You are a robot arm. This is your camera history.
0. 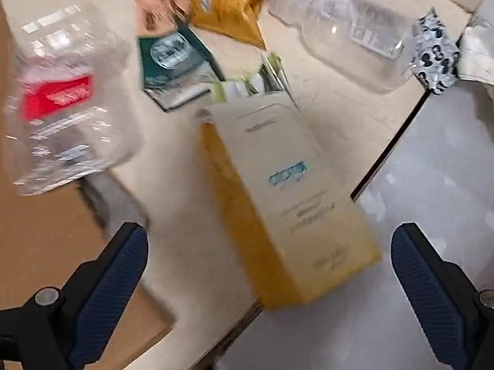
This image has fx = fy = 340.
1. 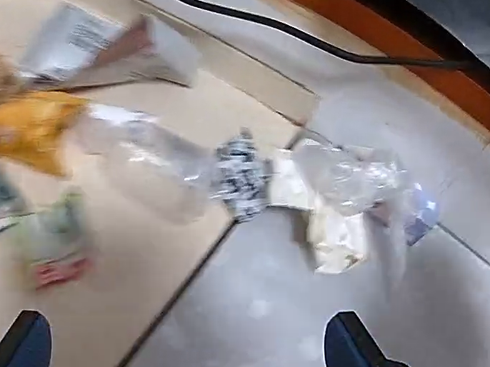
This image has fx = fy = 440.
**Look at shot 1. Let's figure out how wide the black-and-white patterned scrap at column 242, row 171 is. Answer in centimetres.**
Best guess: 5.1 cm.

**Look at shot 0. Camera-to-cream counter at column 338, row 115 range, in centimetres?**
Its depth is about 23.4 cm.

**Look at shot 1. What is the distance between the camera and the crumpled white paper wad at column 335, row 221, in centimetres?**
30.3 cm from the camera.

